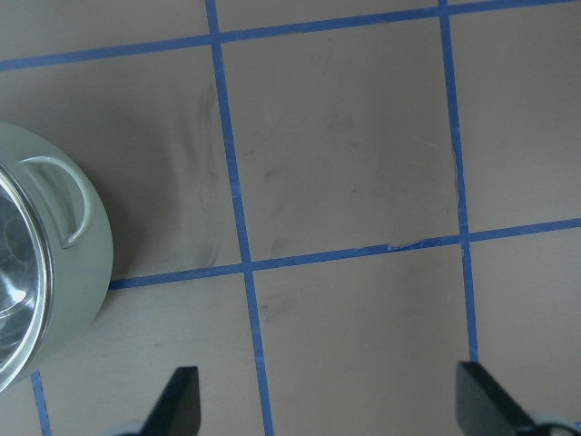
Query: Is distance camera to point <415, 247> smaller than 20 centimetres?
Result: No.
Query: Is distance camera to point <553, 334> smaller than 35 centimetres?
Result: No.
Query: Is distance camera to point <165, 54> smaller than 67 centimetres?
Result: Yes.
